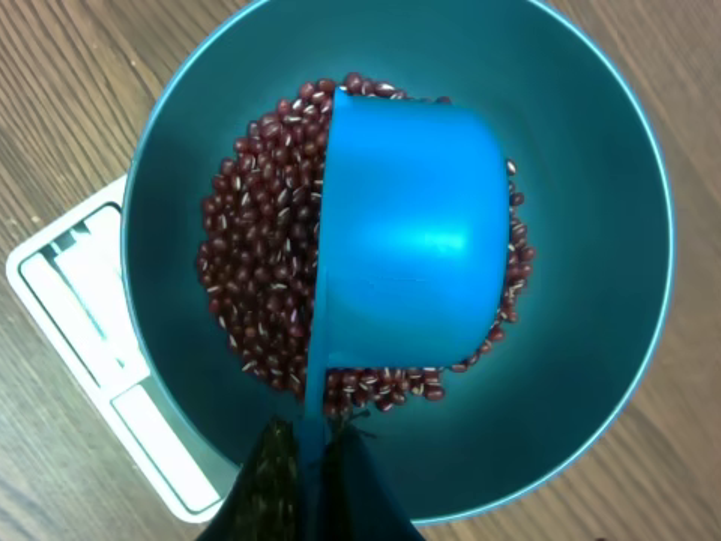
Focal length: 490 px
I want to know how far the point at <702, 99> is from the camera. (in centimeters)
approximately 27.9 centimeters
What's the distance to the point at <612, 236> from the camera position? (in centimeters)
approximately 17.6 centimeters
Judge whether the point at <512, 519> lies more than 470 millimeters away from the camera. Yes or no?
no
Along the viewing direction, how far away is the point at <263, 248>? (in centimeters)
approximately 18.2 centimeters
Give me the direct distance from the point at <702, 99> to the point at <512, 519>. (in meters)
approximately 0.251 meters
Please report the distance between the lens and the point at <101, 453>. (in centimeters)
approximately 22.9 centimeters
